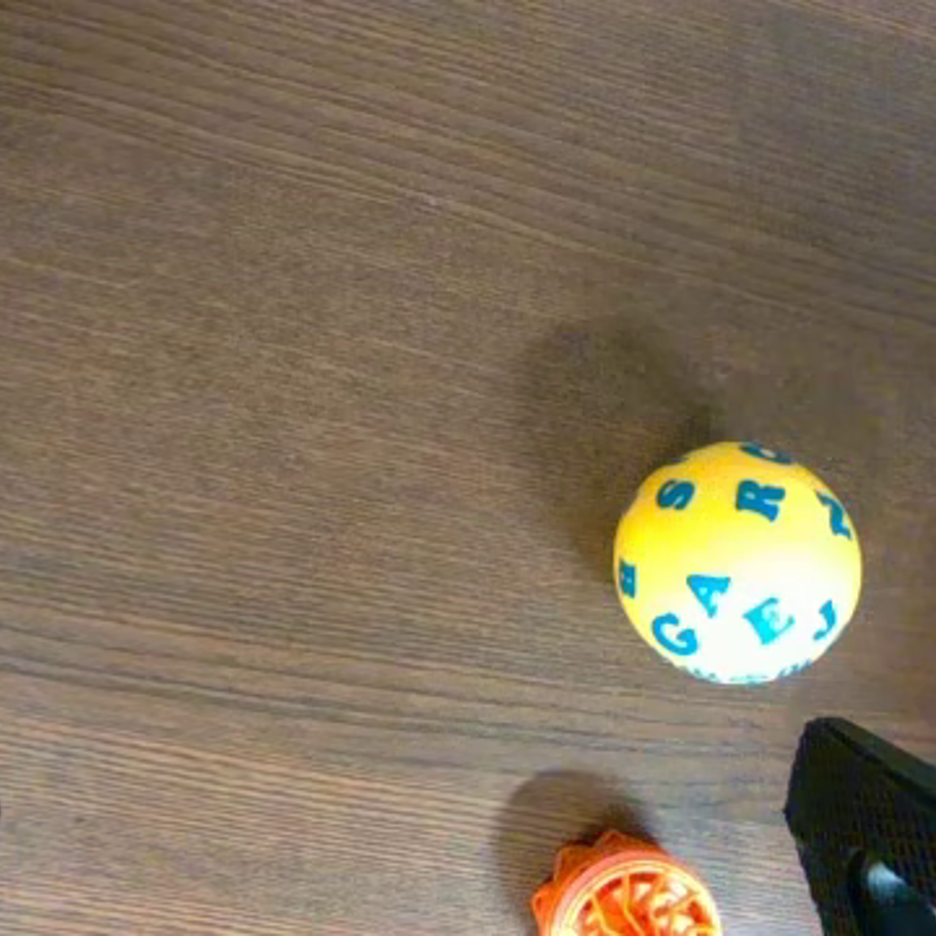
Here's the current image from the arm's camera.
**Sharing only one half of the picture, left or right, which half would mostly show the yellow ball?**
Right.

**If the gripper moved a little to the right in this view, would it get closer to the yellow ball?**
Yes.

